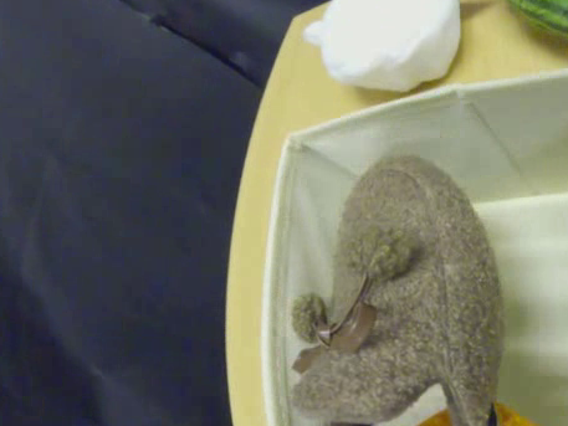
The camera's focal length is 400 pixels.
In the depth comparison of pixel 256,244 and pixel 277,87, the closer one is pixel 256,244.
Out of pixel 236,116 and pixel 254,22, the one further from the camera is pixel 236,116.
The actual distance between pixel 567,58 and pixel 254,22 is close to 26.2 in.
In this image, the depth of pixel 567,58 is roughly 10.6 in.
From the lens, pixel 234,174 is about 37.1 in away.
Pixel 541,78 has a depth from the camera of 4.8 in.
